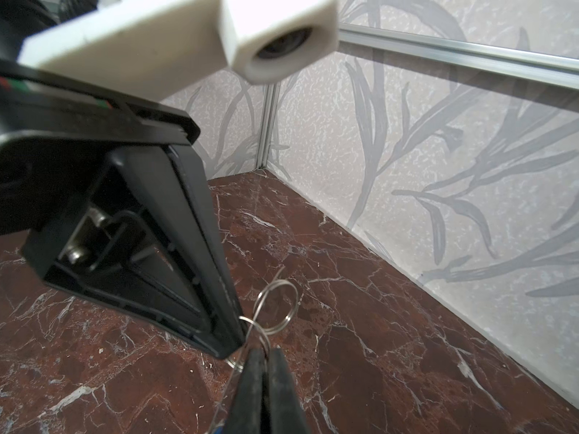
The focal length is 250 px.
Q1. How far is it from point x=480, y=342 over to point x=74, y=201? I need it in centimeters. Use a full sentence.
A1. From point x=480, y=342 to point x=74, y=201 it is 61.6 centimeters.

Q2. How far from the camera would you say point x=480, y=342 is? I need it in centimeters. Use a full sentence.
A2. Point x=480, y=342 has a depth from the camera of 48.1 centimeters.

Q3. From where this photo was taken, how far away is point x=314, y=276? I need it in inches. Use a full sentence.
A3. The distance between the lens and point x=314, y=276 is 20.0 inches.

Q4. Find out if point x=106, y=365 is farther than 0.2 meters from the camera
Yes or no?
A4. Yes

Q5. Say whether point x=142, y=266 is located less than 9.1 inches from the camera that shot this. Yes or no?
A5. Yes

